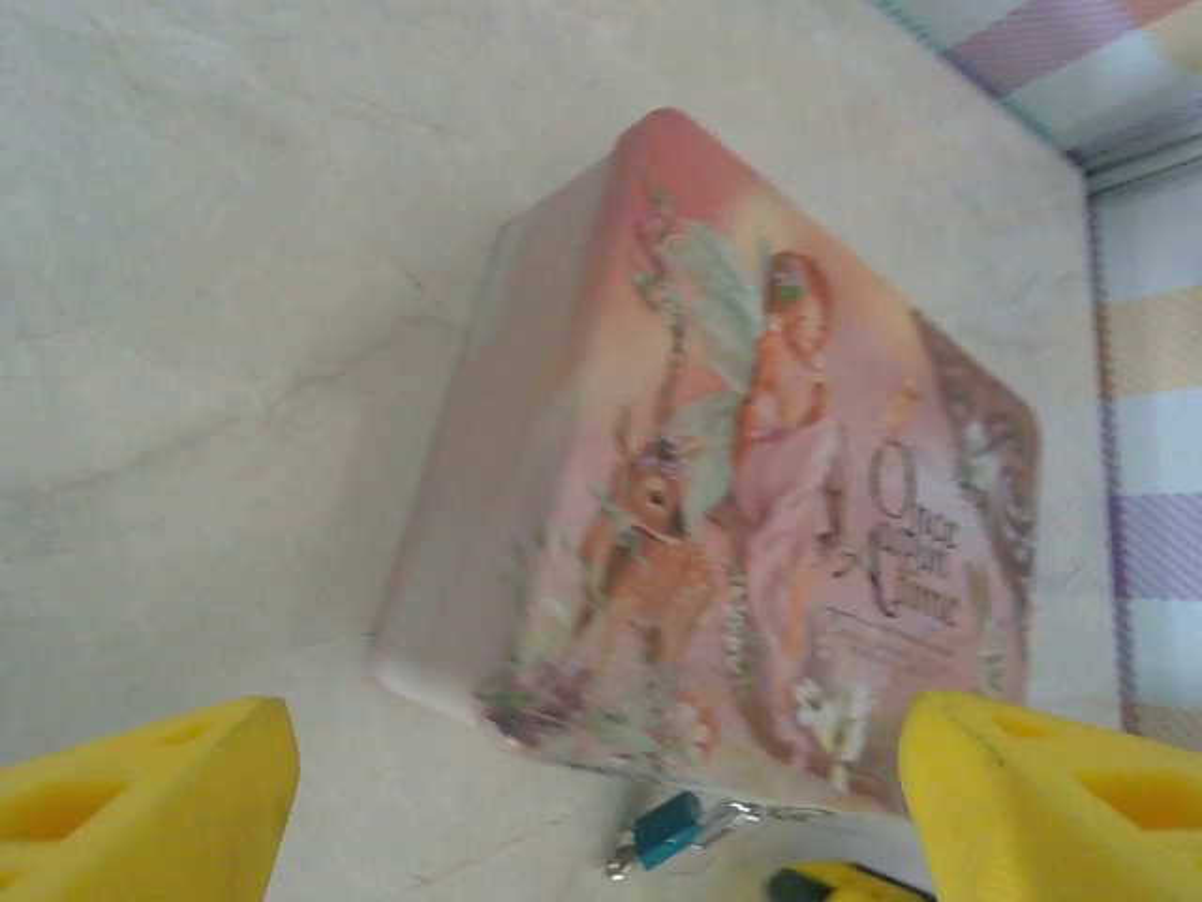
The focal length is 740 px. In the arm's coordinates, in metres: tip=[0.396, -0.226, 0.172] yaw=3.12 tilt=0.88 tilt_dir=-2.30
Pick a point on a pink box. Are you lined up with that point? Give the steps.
Pink box: at (752, 433)
Going straight down, the gripper lands at: (266, 651)
Gap right in the image ~ 0.105 m
Gap up in the image ~ 0.061 m
Image right, in the arm's axes = (cos(yaw), sin(yaw)) = (cos(3.12), sin(3.12)) = (-1.000, 0.022)
Image up, in the arm's axes = (-sin(yaw), cos(yaw)) = (-0.022, -1.000)
Move = gap right * image right + gap up * image up = 0.105 * (-1.000, 0.022) + 0.061 * (-0.022, -1.000) = (-0.106, -0.059) m
Goal = tip + move = (0.396, -0.226) + (-0.106, -0.059) = (0.290, -0.285) m
Length of the move = sqrt((-0.106)**2 + (-0.059)**2) = 0.121 m
Lined up (within 0.02 m)? 0.121 >= 0.02, so no
